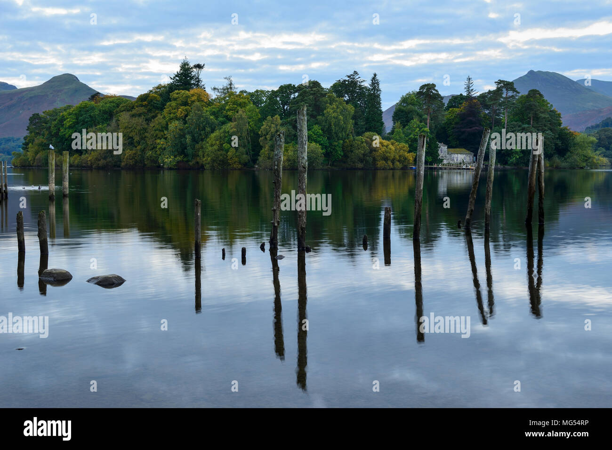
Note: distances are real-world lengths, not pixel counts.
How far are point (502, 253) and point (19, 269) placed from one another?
67.3 ft

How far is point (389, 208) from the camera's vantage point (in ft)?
93.6

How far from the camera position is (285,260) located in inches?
1006

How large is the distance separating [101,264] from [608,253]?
22501 mm

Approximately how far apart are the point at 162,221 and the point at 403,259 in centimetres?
1962

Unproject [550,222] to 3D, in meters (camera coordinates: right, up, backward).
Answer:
(16.04, 0.14, -39.62)

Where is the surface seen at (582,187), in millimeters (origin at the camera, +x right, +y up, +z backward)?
(35647, 4893, -78000)

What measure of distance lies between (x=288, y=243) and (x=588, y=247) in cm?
1469

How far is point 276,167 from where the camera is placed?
27250mm

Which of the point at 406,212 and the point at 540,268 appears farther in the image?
the point at 406,212

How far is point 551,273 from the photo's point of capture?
2334cm

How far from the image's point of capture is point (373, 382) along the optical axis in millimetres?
12266

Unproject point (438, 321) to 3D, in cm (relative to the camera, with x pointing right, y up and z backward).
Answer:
(363, -265, -1655)

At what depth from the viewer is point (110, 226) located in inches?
1476

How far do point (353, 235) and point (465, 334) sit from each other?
18.6 m

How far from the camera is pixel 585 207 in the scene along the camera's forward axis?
49969 millimetres

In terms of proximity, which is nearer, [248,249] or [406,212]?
[248,249]

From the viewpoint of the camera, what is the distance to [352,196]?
59938 mm

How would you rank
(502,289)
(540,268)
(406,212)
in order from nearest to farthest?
(502,289)
(540,268)
(406,212)

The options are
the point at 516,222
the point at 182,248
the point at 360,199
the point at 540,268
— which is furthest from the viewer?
the point at 360,199

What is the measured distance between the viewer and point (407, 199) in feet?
191

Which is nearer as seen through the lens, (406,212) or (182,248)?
(182,248)

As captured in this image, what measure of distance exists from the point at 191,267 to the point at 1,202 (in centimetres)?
3498
